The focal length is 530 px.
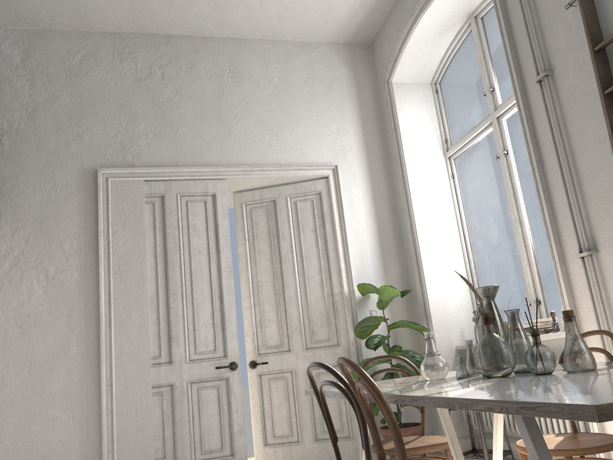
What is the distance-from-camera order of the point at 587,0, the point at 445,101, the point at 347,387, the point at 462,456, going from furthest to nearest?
the point at 445,101 → the point at 587,0 → the point at 462,456 → the point at 347,387

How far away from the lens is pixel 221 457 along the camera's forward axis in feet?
15.3

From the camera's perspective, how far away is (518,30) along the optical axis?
11.9ft

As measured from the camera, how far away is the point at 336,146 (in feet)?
18.7

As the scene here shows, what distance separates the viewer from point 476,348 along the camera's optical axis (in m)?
2.06

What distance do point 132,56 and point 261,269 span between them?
2.54m

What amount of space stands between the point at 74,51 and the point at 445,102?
3.81 meters

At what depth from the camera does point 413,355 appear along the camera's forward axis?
4713 mm

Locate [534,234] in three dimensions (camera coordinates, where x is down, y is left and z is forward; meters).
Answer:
(0.00, -1.86, 4.33)

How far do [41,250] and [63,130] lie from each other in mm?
1173

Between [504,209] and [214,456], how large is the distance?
336 cm

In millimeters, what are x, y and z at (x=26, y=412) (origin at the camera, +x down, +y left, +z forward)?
(1466, 2313, 4378)

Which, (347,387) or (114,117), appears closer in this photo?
(347,387)

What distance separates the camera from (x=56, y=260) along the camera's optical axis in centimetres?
474

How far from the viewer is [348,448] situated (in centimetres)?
497

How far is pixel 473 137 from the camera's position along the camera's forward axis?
5072mm

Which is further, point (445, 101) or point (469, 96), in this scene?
point (445, 101)

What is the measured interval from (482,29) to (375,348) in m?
3.07

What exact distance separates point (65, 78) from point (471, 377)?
4.76 metres

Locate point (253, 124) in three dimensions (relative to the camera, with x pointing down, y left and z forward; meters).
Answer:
(-1.15, 0.55, 5.54)

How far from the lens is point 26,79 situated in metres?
5.11

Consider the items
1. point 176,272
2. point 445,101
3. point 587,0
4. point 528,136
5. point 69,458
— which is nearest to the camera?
point 587,0

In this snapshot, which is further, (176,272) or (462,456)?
(176,272)
